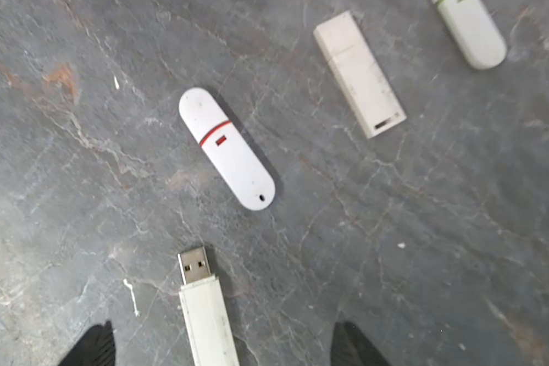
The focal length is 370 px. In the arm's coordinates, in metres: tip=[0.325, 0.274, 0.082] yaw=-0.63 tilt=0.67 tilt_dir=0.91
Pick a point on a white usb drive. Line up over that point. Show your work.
White usb drive: pixel (210, 334)
Spot straight below the gripper: (221, 291)
Gap right in the image ≈ -0.005 m
Gap up in the image ≈ -0.016 m
Image right, in the arm's axes = (cos(yaw), sin(yaw)) = (cos(-0.63), sin(-0.63)) = (0.808, -0.589)
Image up, in the arm's axes = (-sin(yaw), cos(yaw)) = (0.589, 0.808)
Move = gap right · image right + gap up · image up = -0.005 · (0.808, -0.589) + (-0.016) · (0.589, 0.808) = (-0.013, -0.010) m
New position = tip + move = (0.325, 0.274) + (-0.013, -0.010) = (0.312, 0.264) m
Length of the move = √((-0.013)² + (-0.010)²) = 0.016 m
Lined up already (within 0.02 m)? 0.016 < 0.02, so yes
